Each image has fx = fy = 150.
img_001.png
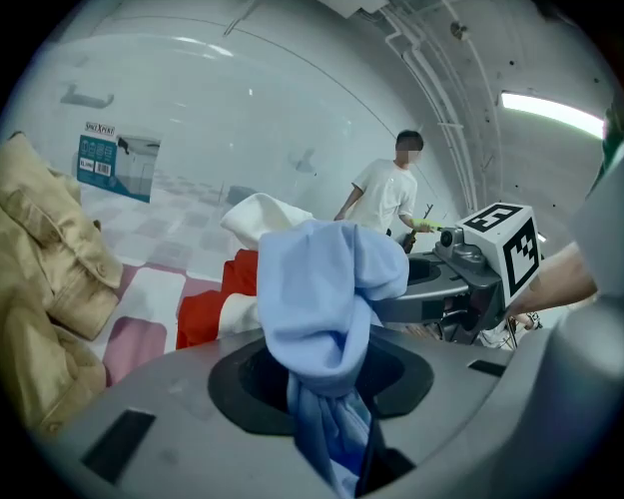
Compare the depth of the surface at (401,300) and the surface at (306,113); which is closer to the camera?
It looks like the surface at (401,300) is nearer.
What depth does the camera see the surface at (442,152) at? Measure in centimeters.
Roughly 199 cm.
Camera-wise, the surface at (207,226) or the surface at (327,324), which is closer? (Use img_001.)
The surface at (327,324) sits closer.
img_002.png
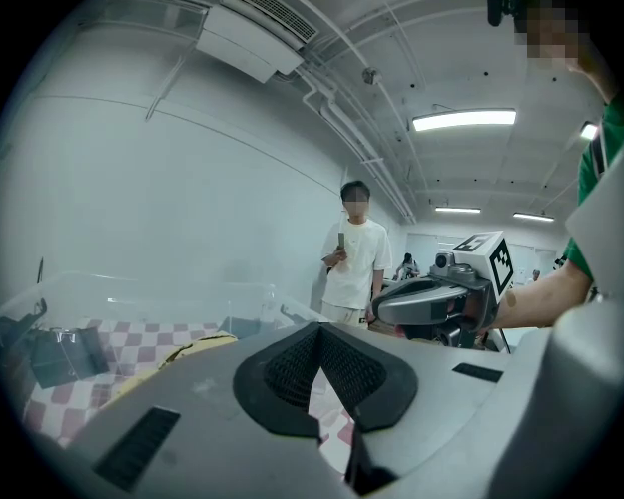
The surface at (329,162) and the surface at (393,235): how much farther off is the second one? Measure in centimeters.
Around 227 cm deeper.
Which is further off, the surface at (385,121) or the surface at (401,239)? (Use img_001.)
The surface at (401,239), by depth.
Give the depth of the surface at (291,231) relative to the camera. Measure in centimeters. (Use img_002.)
About 185 cm from the camera.
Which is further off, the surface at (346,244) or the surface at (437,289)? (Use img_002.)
The farther one is the surface at (346,244).
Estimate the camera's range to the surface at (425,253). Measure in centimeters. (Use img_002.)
It's roughly 405 cm from the lens.
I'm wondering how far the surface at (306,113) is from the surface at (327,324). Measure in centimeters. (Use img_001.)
It's about 180 cm.
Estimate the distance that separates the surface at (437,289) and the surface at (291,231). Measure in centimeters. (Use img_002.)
Approximately 178 cm.
